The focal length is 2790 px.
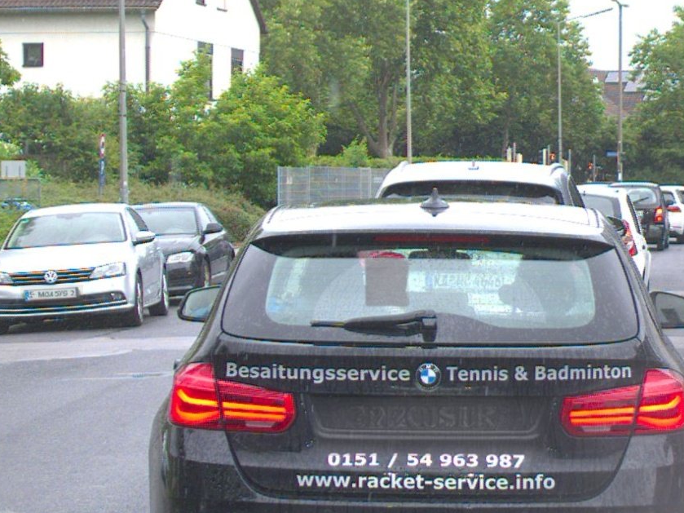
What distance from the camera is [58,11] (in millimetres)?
78470

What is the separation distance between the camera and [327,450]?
802cm

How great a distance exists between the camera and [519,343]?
8.65m

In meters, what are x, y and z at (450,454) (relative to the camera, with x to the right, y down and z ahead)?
(0.31, 0.57, 8.03)

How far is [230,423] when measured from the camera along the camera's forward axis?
8140 mm

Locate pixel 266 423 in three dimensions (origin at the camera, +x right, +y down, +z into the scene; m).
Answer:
(-0.21, 0.47, 8.02)

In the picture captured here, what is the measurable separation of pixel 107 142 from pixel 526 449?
6255 centimetres

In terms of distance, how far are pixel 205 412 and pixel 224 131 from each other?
211 ft

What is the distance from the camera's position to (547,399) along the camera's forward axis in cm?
794

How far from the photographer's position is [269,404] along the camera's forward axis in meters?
8.05

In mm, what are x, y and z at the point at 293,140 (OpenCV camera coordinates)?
(-1259, -3021, 73667)

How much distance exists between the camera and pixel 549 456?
26.2ft

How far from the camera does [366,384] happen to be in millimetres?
8017

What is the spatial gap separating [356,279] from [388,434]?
1.77m

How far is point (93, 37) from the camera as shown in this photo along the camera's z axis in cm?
7836

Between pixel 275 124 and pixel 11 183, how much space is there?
59.8 ft
